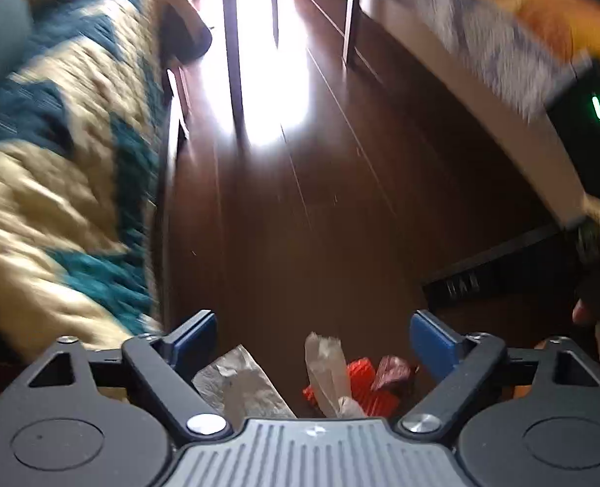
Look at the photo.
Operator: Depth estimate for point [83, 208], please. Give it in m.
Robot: around 0.186 meters
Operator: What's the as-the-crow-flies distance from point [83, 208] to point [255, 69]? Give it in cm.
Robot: around 85.4 centimeters
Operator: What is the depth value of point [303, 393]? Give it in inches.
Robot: around 17.1 inches
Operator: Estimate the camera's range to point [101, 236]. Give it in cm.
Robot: around 20.9 centimeters
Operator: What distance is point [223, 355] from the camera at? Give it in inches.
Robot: around 18.3 inches
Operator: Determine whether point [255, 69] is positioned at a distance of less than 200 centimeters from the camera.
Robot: yes
